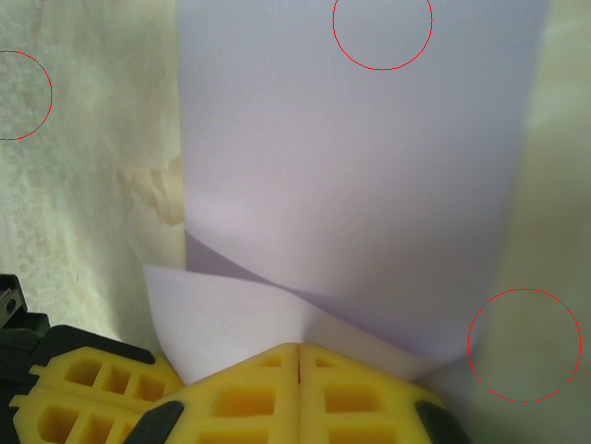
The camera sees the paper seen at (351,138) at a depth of 7.7 cm.
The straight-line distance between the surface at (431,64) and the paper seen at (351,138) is 2.1 cm.
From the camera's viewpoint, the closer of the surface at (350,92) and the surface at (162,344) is the surface at (350,92).
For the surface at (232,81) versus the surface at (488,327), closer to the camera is the surface at (488,327).
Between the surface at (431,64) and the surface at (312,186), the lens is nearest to the surface at (431,64).
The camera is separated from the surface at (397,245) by 7.3 cm.
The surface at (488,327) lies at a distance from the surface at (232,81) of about 8.7 cm.
